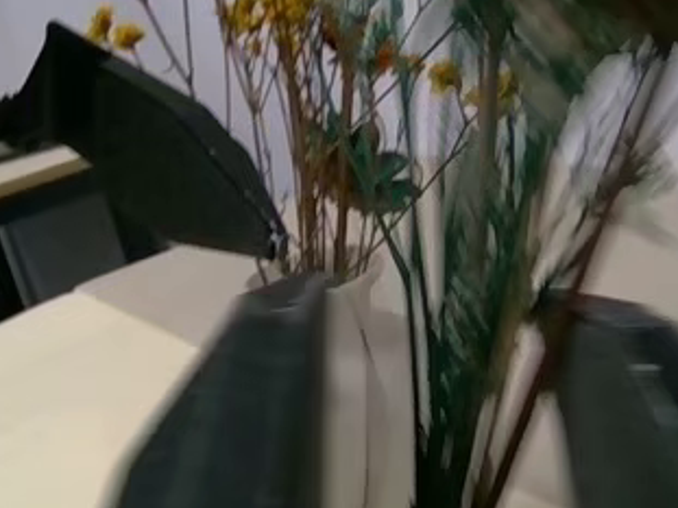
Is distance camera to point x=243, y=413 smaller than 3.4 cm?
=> No.
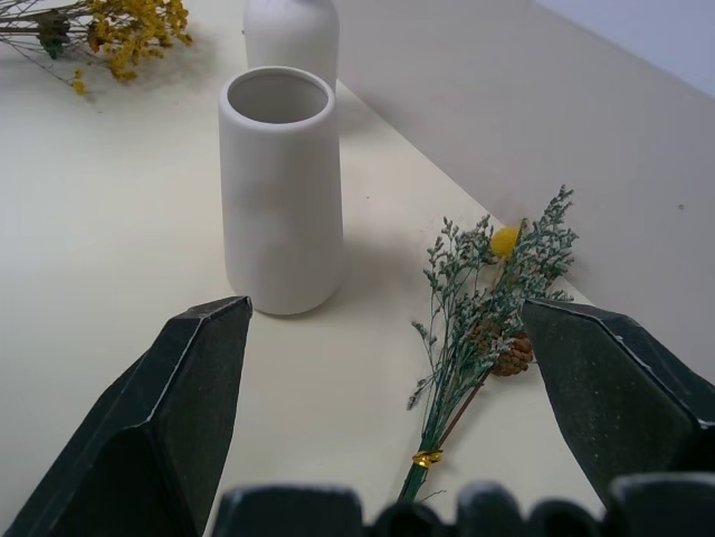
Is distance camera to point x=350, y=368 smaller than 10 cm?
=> No.
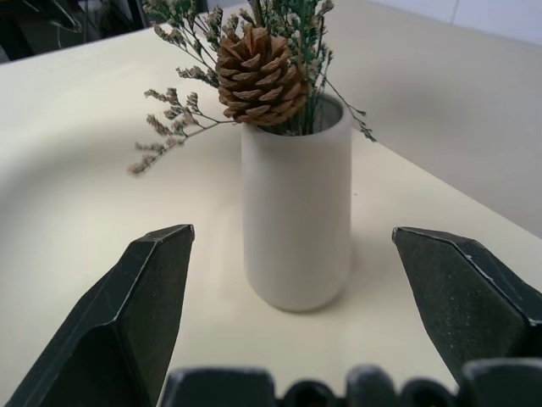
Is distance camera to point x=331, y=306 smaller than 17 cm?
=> No.
